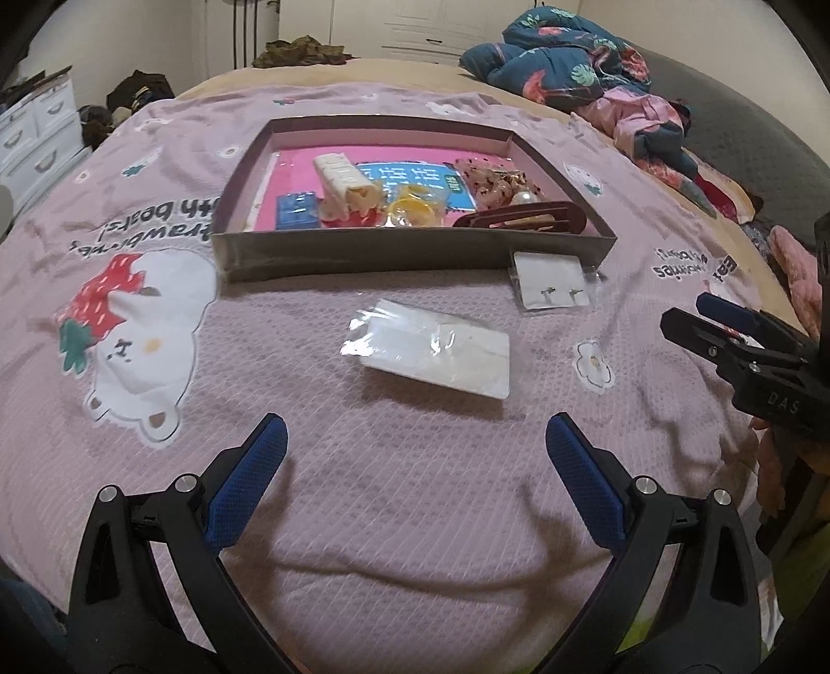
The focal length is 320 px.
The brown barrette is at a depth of 22 cm.
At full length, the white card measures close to 8 cm.
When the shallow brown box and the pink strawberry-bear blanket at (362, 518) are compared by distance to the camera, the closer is the pink strawberry-bear blanket.
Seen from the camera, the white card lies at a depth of 14 cm.
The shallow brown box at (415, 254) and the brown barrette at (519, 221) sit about 9 cm from each other.
